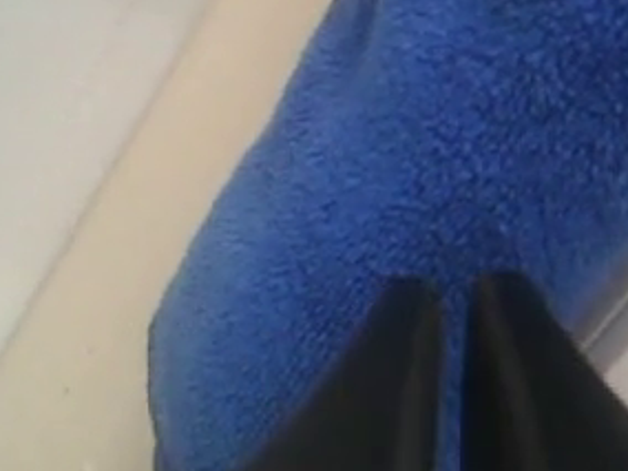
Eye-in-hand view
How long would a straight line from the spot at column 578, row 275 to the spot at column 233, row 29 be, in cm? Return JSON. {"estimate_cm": 12.4}
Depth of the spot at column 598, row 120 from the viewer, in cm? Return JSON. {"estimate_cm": 12.0}
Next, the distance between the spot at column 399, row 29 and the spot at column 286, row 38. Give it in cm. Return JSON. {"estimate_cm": 8.9}
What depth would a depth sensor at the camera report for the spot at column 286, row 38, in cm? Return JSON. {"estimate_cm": 22.4}
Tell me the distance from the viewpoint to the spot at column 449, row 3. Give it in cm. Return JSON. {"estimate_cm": 13.1}
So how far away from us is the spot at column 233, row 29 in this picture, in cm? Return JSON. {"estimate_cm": 23.7}
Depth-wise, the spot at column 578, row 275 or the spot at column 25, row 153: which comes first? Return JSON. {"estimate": "spot at column 578, row 275"}
